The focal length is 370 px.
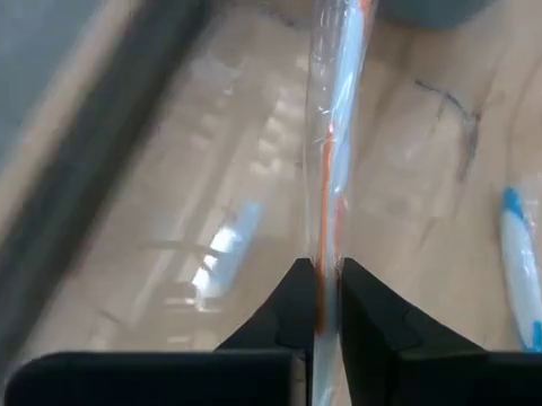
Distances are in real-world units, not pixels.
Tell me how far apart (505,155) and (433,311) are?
86 millimetres

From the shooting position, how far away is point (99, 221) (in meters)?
0.162

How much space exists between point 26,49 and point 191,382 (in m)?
0.193

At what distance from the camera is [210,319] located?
0.513ft

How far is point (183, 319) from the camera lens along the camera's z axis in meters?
0.156

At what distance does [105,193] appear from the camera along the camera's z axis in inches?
6.45

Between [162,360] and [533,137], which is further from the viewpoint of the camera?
[533,137]

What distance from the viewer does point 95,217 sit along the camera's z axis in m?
0.162

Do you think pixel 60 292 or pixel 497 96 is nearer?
pixel 60 292

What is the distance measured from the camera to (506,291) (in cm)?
16.2

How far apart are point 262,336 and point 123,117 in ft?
0.444

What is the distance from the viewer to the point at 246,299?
158 millimetres

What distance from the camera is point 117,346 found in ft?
0.503

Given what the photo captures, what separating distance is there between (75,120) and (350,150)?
0.390 ft

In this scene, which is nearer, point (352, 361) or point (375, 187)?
point (352, 361)

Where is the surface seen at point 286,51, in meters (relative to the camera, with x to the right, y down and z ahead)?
(0.008, -0.074, 0.178)

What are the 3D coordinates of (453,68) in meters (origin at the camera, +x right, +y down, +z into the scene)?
(0.093, -0.069, 0.180)

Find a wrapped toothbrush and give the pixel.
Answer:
(334, 147)
